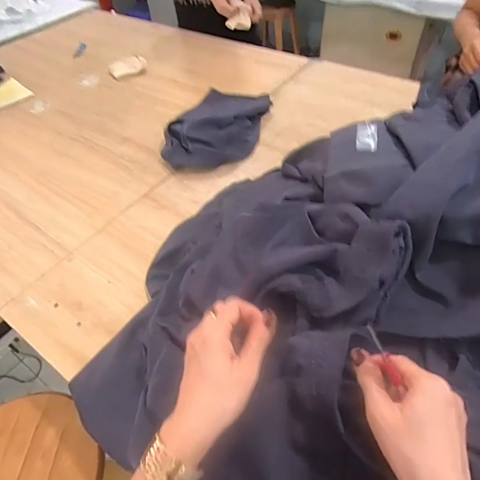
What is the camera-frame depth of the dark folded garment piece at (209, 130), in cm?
93.7
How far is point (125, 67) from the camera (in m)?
1.214
